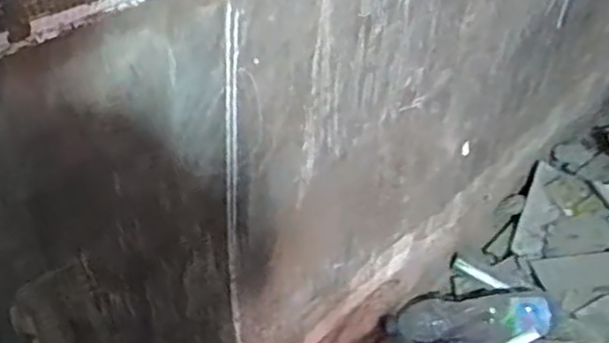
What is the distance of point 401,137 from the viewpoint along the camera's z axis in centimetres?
86.3

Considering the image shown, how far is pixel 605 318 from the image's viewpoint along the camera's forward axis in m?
1.335

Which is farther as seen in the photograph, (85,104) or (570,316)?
(570,316)

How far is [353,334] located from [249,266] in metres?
0.512

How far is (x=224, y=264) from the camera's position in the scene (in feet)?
2.227

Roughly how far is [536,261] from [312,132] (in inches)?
36.12

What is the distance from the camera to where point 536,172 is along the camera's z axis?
5.287 feet

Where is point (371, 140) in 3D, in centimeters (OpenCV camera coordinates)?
(8.0, -3.7, 80.0)

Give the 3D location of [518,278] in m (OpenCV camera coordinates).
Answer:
(0.465, 0.234, 1.422)

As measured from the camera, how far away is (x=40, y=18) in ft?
1.216

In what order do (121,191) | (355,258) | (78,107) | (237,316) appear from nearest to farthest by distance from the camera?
(78,107) < (121,191) < (237,316) < (355,258)

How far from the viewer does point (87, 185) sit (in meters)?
0.478

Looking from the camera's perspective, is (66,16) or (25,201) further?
(25,201)

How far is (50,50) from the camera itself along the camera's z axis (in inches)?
15.73

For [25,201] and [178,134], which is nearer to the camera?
[25,201]

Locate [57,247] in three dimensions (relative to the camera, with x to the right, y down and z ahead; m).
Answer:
(-0.190, 0.058, 0.485)

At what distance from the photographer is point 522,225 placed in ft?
4.920

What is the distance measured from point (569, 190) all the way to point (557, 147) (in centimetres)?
13.0

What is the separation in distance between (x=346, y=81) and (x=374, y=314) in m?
0.620

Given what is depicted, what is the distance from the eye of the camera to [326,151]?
2.408ft

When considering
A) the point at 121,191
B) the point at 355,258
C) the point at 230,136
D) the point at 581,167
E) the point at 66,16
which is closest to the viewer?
the point at 66,16

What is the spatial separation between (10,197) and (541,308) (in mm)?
1105

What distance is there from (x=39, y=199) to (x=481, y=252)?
1170 mm
